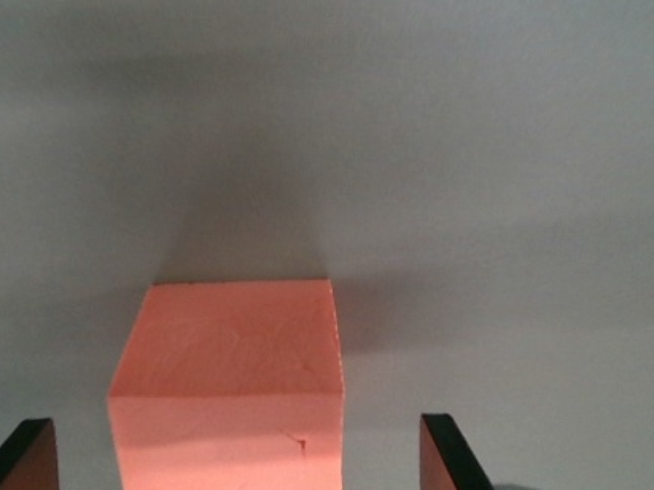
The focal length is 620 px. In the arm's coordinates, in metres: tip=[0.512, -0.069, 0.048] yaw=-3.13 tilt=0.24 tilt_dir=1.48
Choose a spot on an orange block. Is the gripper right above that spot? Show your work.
Orange block: pixel (228, 384)
Going straight down, the gripper lands at: (239, 424)
Error right in the image ≈ -0.003 m
Error up in the image ≈ 0.009 m
Image right, in the arm's axes = (cos(yaw), sin(yaw)) = (cos(-3.13), sin(-3.13)) = (-1.000, -0.012)
Image up, in the arm's axes = (-sin(yaw), cos(yaw)) = (0.012, -1.000)
Move = error right × image right + error up × image up = -0.003 × (-1.000, -0.012) + 0.009 × (0.012, -1.000) = (0.003, -0.009) m
New position = tip + move = (0.512, -0.069) + (0.003, -0.009) = (0.515, -0.078) m
Distance to move = √(0.003² + (-0.009)²) = 0.009 m
Lined up (within 0.02 m)? 0.009 < 0.02, so yes
